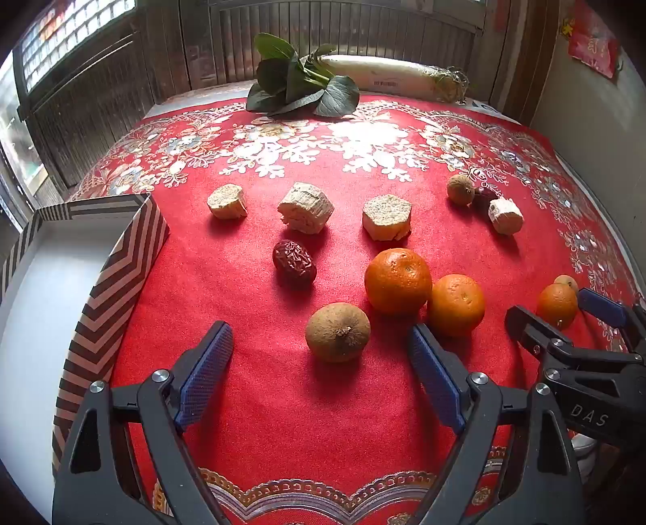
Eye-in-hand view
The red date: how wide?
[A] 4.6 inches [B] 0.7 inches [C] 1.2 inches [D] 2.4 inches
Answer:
[B] 0.7 inches
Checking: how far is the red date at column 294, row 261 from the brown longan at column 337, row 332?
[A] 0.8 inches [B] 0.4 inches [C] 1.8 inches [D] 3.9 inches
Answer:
[C] 1.8 inches
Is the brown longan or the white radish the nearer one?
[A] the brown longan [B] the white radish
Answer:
[A] the brown longan
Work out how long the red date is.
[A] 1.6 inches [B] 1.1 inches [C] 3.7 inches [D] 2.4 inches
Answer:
[B] 1.1 inches
